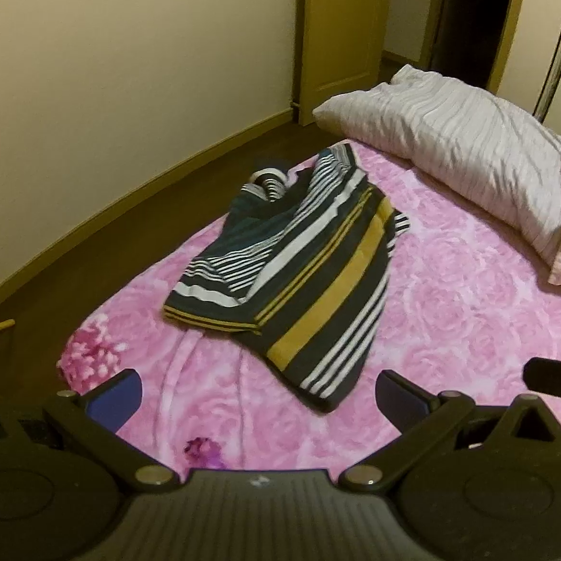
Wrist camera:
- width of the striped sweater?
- 29.7 centimetres
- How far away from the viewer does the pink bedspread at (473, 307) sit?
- 57.4 centimetres
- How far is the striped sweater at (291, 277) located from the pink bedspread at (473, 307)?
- 34.8 centimetres
